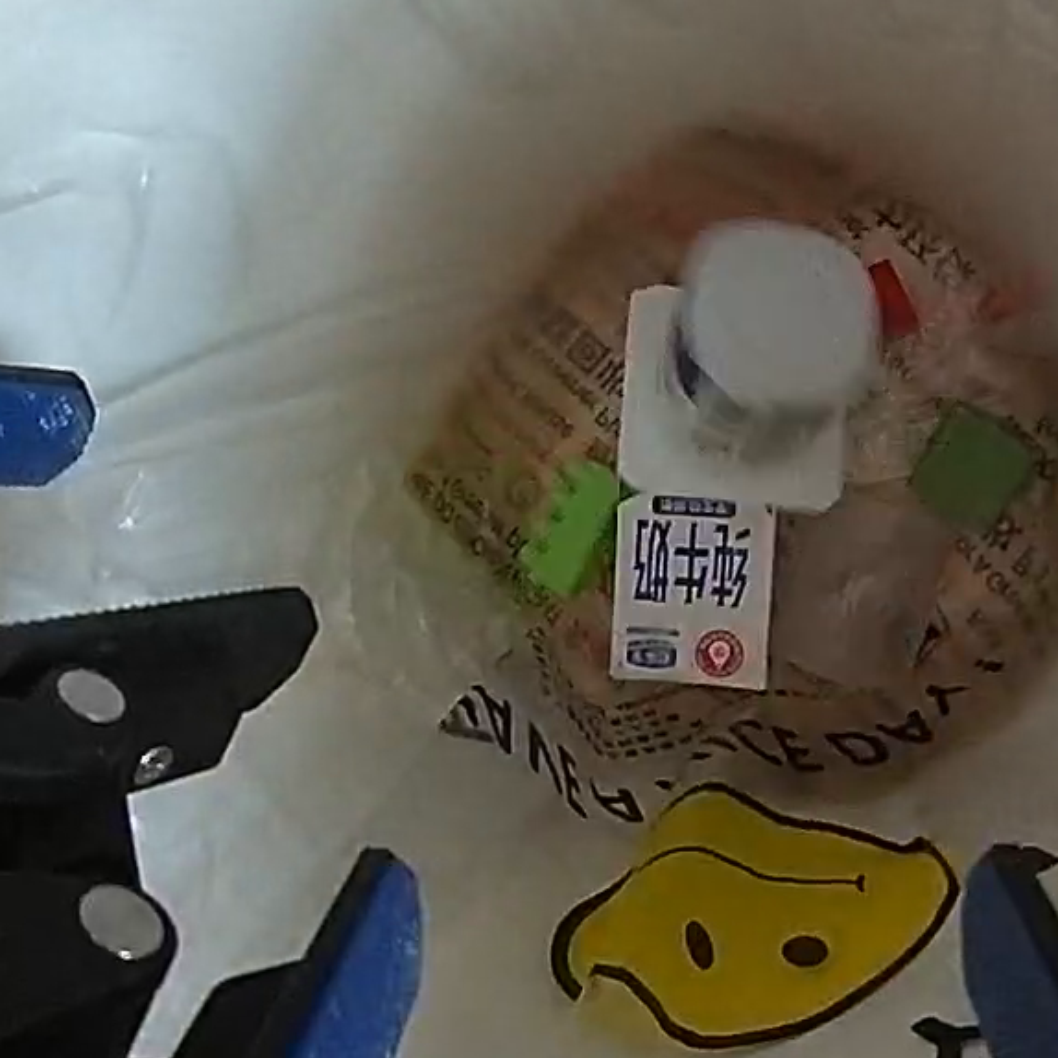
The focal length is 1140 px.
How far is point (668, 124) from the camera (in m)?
0.296
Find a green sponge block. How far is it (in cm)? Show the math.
Location: (979, 461)
Opposite edges: (936, 515), (1004, 423)
Apparent size = √((1004 - 936)² + (515 - 423)²) = 114 px
Physical size ≈ 3.5 cm
Depth = focal length · physical size / apparent size = 1140 · 3.5 / 114 = 35.0 cm
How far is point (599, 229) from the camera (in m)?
0.343
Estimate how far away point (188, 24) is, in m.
0.162
